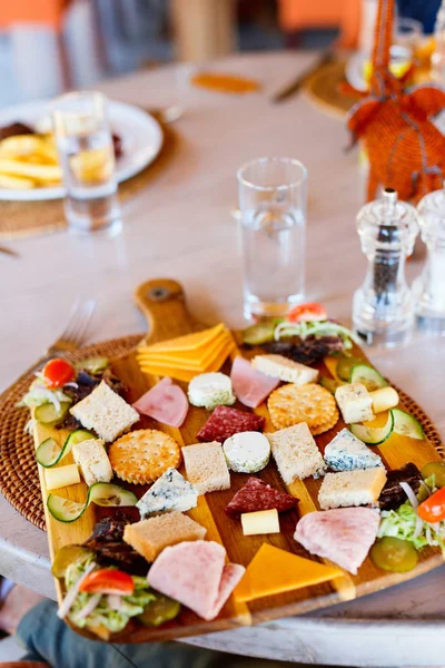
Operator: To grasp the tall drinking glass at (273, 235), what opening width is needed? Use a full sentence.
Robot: Measured across, the tall drinking glass at (273, 235) comes to 5.7 cm.
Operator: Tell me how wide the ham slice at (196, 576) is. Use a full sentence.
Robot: The real width of the ham slice at (196, 576) is roughly 5.6 cm.
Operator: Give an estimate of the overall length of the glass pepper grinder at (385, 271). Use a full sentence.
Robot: Based on the photo, the length of the glass pepper grinder at (385, 271) is estimated at 13.5 cm.
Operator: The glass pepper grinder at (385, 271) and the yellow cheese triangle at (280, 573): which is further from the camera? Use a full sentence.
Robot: In terms of distance to the camera, between the glass pepper grinder at (385, 271) and the yellow cheese triangle at (280, 573) the larger belongs to the glass pepper grinder.
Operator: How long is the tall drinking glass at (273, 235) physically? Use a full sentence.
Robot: Lengthwise, the tall drinking glass at (273, 235) comes in at around 14.5 cm.
